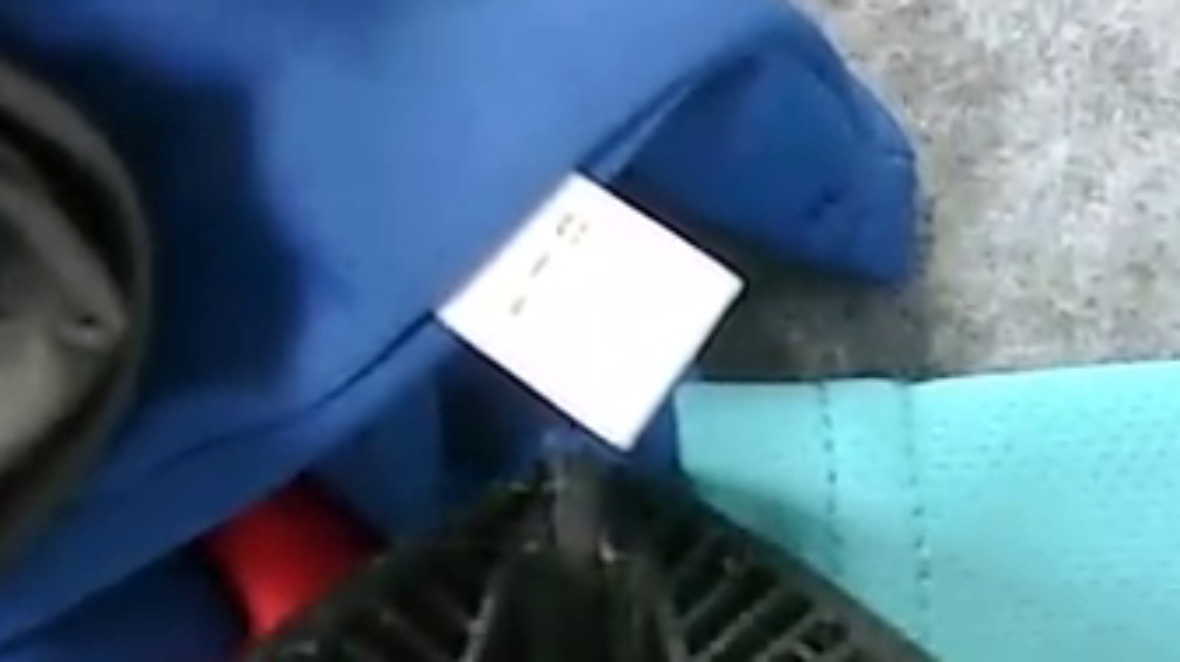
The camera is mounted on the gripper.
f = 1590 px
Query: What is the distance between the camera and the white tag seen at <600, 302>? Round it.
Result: 11 cm from the camera.
